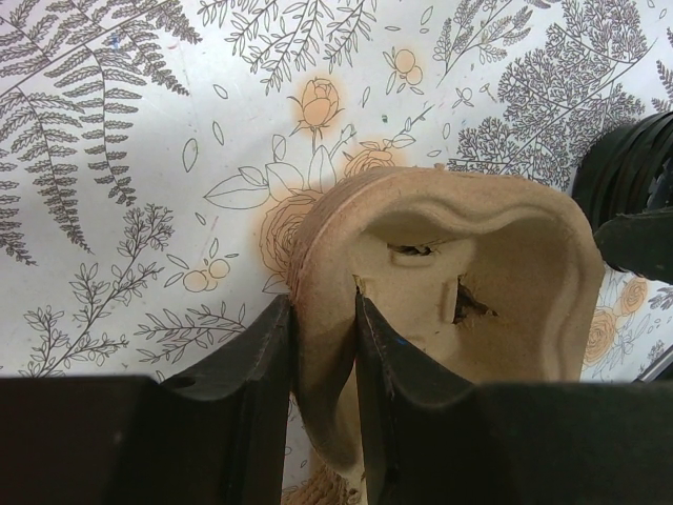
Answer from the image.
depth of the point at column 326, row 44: 0.164 m
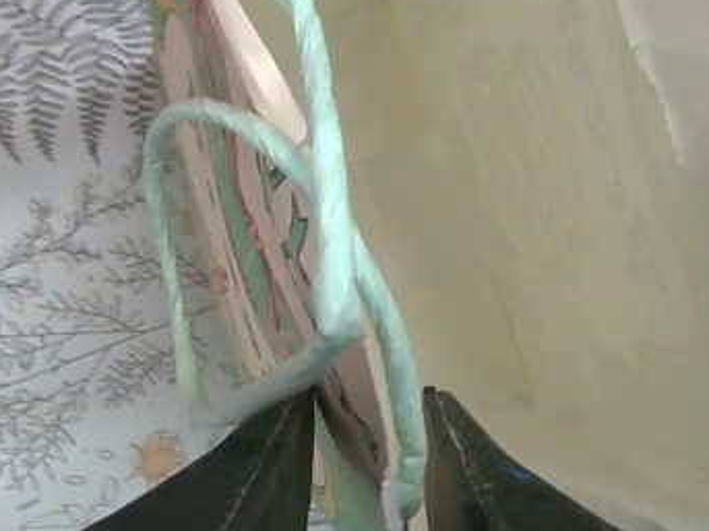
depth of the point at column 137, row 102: 0.351 m
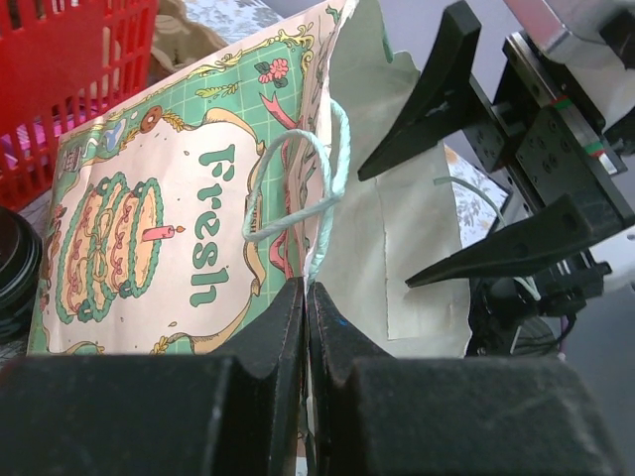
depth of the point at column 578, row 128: 0.161 m
